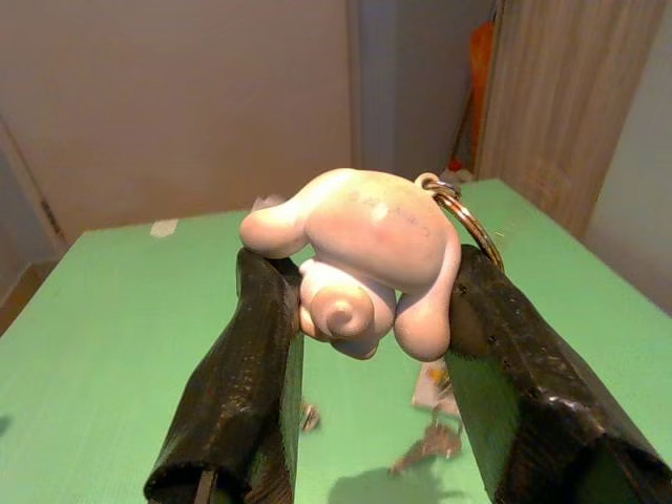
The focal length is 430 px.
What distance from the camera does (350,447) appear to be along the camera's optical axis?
265 millimetres

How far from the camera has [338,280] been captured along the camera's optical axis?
81mm

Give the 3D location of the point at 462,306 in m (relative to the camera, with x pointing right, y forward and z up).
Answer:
(0.024, 0.079, -0.011)

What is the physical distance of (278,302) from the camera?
0.246 feet

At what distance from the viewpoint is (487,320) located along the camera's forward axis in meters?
0.070

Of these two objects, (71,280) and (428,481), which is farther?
(71,280)

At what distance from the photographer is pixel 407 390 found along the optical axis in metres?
0.300

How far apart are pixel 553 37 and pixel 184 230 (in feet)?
2.031

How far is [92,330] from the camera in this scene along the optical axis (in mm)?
391

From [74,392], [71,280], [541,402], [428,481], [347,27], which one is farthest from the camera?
[347,27]

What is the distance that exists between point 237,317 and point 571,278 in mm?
416

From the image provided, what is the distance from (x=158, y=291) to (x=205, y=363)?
0.404 meters

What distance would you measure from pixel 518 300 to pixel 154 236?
1.742 feet

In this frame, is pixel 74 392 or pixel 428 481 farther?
pixel 74 392

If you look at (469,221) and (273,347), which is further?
(469,221)

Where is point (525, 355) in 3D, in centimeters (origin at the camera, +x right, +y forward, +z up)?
(2.8, 6.2, -1.6)

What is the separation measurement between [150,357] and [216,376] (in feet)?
1.082

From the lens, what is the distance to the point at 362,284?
0.081 meters

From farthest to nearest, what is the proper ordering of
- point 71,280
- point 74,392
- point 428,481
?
point 71,280 > point 74,392 > point 428,481

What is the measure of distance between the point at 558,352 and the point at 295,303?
0.150 ft

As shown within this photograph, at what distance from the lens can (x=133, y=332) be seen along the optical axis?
0.382 metres

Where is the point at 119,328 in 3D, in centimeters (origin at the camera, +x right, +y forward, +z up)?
(-19.8, 39.0, -7.5)

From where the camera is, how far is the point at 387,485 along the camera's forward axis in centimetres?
24.2
